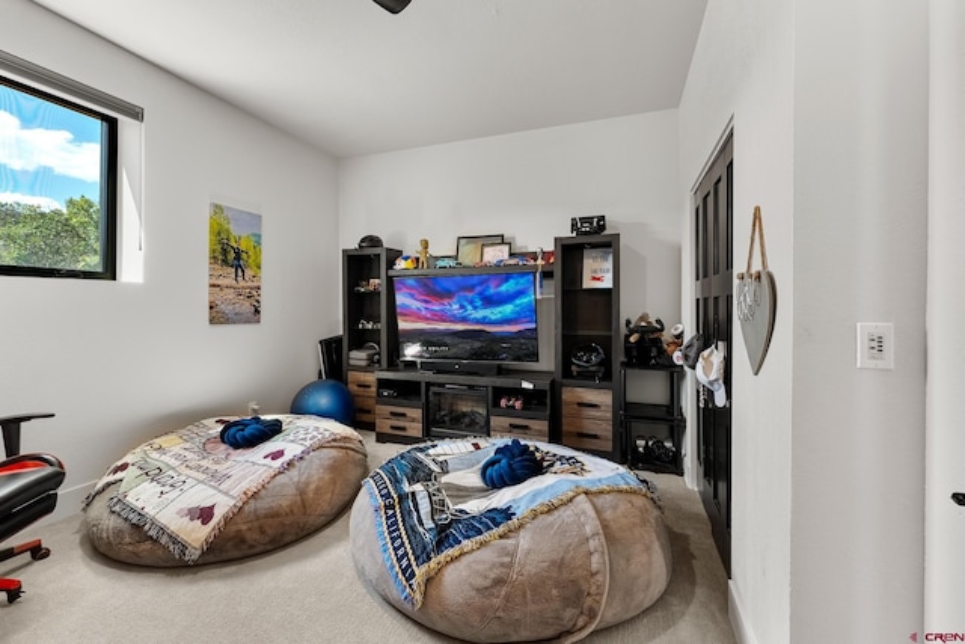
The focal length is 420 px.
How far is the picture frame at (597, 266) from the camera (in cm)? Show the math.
Endpoints: (597, 248), (597, 288)
Actual size ~ 33.5 cm
Size in pixels = 288 - 248 = 40 px
Depth = focal length * actual size / size in pixels = 420 * 33.5 / 40 = 351.8 cm
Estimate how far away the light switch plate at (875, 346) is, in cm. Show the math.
Endpoints: (875, 322), (875, 369)
Actual size ~ 12.0 cm
Size in pixels = 369 - 322 = 47 px
Depth = focal length * actual size / size in pixels = 420 * 12.0 / 47 = 107.2 cm
